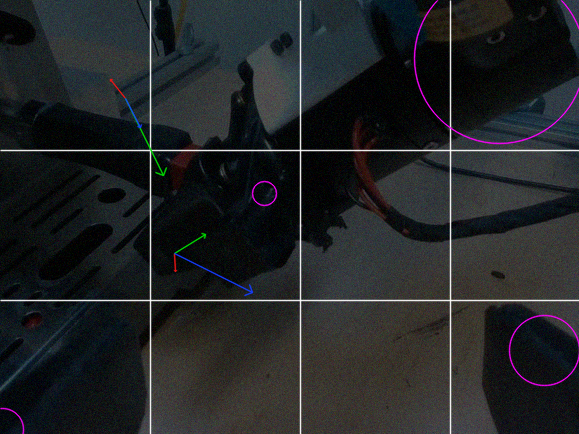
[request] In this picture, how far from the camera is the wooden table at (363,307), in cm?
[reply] 38.2 centimetres.
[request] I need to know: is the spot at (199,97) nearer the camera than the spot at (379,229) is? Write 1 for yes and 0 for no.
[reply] 0
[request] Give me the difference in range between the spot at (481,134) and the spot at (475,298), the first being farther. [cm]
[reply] 18.0 centimetres.
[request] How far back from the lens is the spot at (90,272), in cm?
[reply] 32.4 centimetres.
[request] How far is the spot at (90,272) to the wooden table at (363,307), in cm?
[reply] 18.0 centimetres.
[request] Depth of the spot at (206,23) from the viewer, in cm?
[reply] 128.7 centimetres.
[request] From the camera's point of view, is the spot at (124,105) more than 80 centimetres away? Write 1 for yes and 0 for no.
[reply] 0
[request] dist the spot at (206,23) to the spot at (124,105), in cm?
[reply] 80.0 centimetres.
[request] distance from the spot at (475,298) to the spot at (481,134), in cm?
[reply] 24.1 centimetres.
